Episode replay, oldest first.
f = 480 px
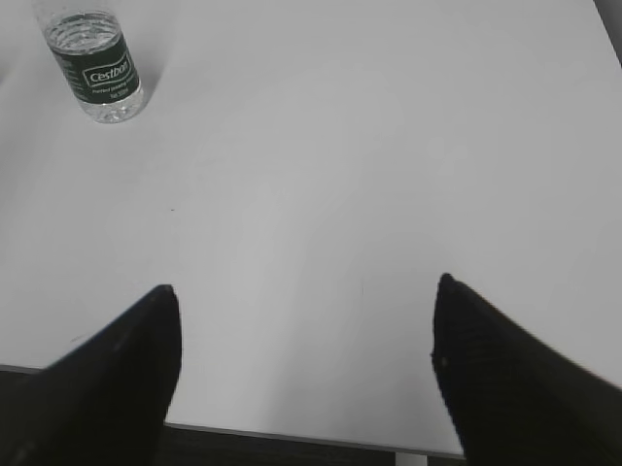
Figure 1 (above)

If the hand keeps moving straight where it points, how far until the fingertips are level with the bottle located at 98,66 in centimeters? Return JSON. {"answer_cm": 32.3}
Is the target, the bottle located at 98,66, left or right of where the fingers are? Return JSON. {"answer": "left"}
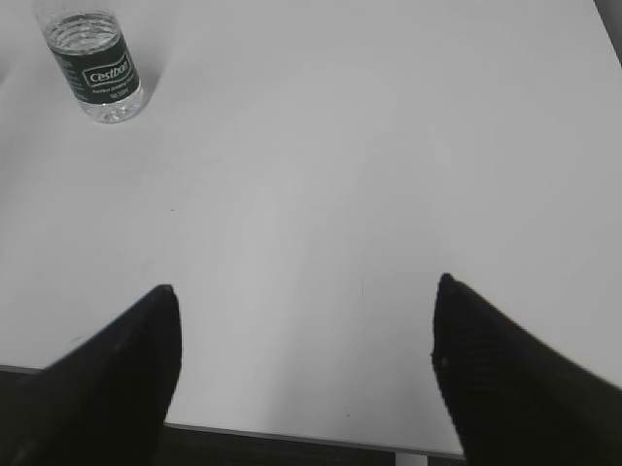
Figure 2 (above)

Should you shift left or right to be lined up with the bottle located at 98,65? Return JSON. {"answer": "left"}
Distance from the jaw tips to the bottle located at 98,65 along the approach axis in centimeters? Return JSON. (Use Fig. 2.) {"answer_cm": 32.3}
